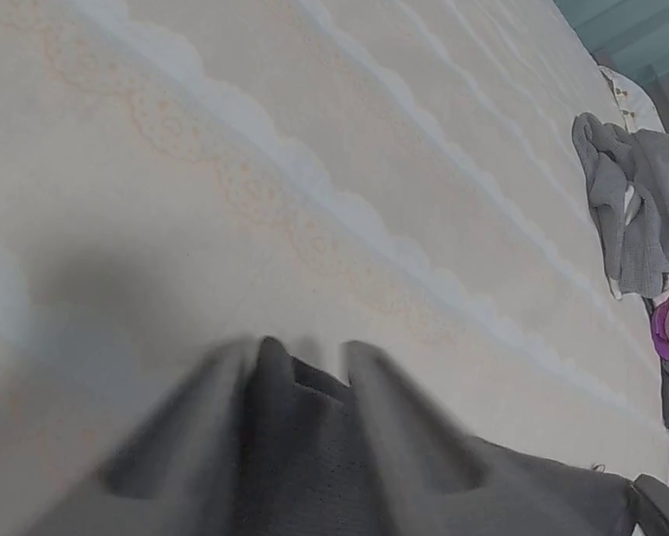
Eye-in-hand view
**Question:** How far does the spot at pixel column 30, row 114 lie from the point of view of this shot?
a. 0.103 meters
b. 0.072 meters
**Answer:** b.

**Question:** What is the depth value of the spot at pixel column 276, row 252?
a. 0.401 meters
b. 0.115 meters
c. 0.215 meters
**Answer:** b.

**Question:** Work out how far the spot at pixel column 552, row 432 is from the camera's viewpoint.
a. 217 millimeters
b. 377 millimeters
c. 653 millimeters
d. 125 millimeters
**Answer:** a.

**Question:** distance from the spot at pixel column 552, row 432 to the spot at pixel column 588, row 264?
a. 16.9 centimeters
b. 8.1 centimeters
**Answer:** a.

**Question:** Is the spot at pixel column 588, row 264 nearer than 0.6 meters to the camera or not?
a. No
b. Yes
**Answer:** b.

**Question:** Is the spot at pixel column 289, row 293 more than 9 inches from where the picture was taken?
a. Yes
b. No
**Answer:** b.

